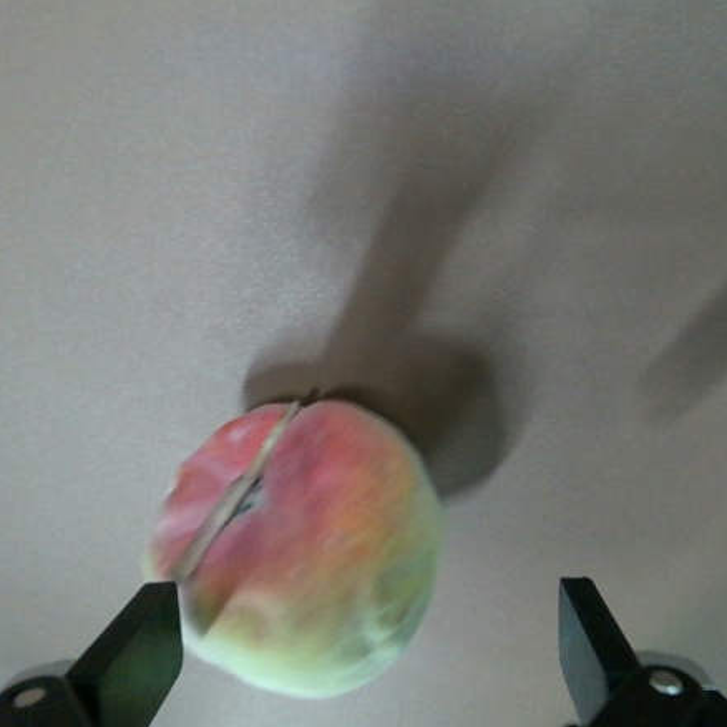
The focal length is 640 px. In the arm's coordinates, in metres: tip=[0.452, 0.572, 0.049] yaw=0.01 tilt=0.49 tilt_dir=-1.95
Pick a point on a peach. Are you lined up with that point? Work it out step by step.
Peach: at (301, 546)
Going straight down, the gripper lands at: (371, 591)
Gap right in the picture ~ -0.012 m
Gap up in the picture ~ 0.026 m
Picture right, in the arm's axes = (cos(yaw), sin(yaw)) = (cos(0.01), sin(0.01)) = (1.000, 0.010)
Picture up, in the arm's axes = (-sin(yaw), cos(yaw)) = (-0.010, 1.000)
Move = gap right * picture right + gap up * picture up = -0.012 * (1.000, 0.010) + 0.026 * (-0.010, 1.000) = (-0.012, 0.026) m
New position = tip + move = (0.452, 0.572) + (-0.012, 0.026) = (0.440, 0.598) m
Distance to move = sqrt((-0.012)**2 + 0.026**2) = 0.029 m
Lined up (within 0.02 m)? 0.029 >= 0.02, so no
